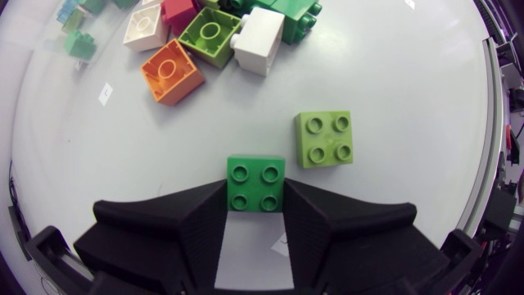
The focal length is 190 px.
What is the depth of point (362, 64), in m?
0.117
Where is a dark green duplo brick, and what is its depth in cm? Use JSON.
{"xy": [255, 182], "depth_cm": 10.2}
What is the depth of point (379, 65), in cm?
11.6
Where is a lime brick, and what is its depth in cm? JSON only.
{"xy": [324, 138], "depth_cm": 9.8}
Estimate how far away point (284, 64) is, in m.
0.120
